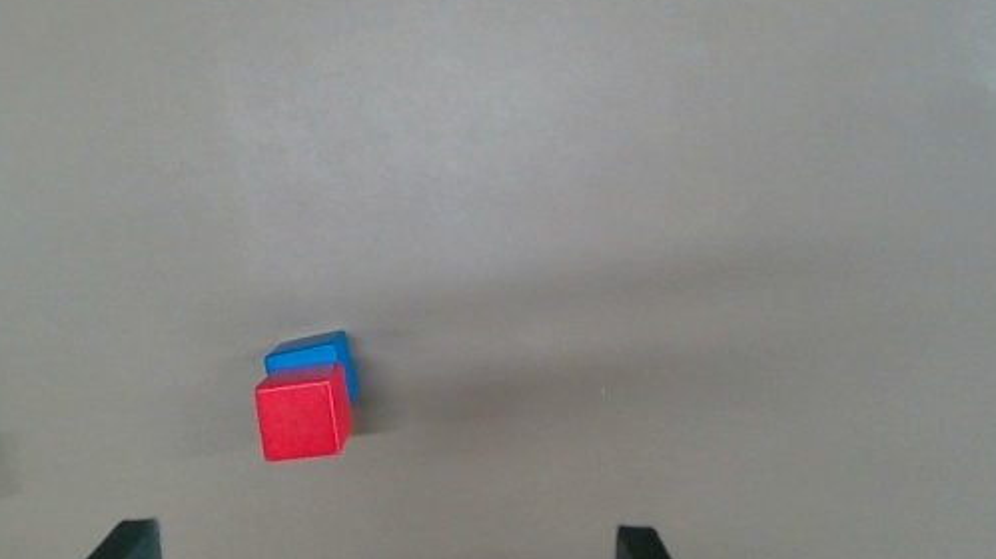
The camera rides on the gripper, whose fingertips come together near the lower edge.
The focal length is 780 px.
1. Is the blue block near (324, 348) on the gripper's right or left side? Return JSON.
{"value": "left"}
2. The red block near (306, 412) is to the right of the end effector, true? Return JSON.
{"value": false}
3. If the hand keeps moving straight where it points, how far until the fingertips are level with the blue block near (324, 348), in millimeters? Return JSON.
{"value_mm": 363}
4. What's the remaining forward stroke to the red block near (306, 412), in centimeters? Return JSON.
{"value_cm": 31.0}
